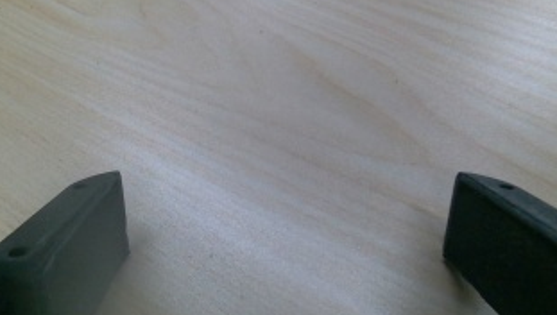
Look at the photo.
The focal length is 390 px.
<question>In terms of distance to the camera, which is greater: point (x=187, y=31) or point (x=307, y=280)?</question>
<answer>point (x=187, y=31)</answer>
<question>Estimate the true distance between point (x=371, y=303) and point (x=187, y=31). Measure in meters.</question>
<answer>0.106</answer>
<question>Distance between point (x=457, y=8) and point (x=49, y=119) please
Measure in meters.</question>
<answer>0.147</answer>
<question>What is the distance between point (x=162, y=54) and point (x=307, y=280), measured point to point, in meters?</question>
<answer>0.088</answer>
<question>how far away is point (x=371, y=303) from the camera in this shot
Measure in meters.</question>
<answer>0.095</answer>
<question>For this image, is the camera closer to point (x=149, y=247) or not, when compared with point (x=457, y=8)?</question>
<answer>yes</answer>
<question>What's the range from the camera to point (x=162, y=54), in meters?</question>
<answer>0.131</answer>
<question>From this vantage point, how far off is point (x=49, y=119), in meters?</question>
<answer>0.116</answer>
